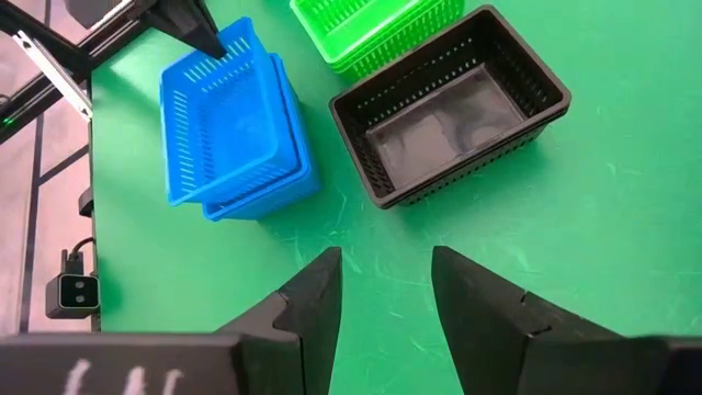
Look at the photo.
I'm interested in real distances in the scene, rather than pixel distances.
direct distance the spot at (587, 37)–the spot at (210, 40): 34.0 centimeters
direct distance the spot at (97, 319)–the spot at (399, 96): 44.7 centimeters
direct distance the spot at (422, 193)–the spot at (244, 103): 21.7 centimeters
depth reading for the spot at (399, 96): 32.8 centimeters
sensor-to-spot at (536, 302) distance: 6.9 centimeters
